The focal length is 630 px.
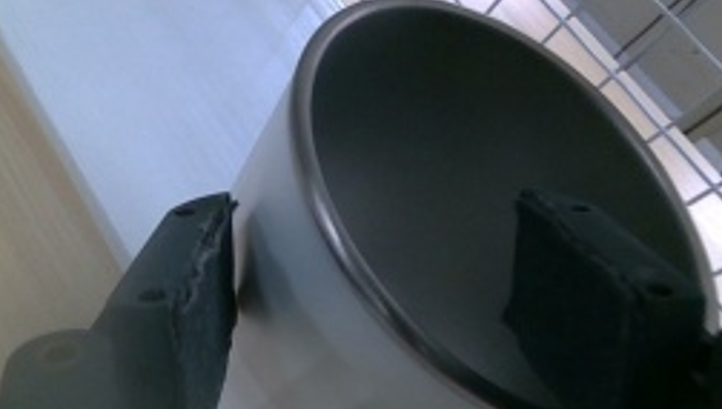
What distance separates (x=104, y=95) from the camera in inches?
8.02

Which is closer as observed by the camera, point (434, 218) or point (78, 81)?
point (434, 218)

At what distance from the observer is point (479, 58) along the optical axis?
0.527ft

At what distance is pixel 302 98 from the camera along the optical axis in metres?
0.09

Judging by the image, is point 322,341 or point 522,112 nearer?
point 322,341

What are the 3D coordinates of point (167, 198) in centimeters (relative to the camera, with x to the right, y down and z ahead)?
(-6.1, -0.2, 19.4)

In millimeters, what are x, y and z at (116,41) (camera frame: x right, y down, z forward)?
(-88, -59, 219)

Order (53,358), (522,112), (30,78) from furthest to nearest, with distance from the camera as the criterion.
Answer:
1. (30,78)
2. (522,112)
3. (53,358)

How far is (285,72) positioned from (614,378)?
0.656 ft

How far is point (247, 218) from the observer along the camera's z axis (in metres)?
0.10

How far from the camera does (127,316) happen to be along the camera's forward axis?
69 millimetres

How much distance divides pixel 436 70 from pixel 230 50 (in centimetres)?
11.3

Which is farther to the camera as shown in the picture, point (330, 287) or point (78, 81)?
point (78, 81)

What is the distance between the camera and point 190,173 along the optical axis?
0.20 meters

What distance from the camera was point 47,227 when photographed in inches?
7.26

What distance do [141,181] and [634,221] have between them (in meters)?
0.14

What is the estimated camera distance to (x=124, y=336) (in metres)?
0.07

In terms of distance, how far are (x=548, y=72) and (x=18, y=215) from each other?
157 mm

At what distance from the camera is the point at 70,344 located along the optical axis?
0.06m

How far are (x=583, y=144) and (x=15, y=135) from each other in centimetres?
17.3

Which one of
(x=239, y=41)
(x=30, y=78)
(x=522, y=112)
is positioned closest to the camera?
(x=522, y=112)

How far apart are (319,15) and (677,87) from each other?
1641 mm

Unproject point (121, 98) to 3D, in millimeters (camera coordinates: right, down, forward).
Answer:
(-81, -36, 206)
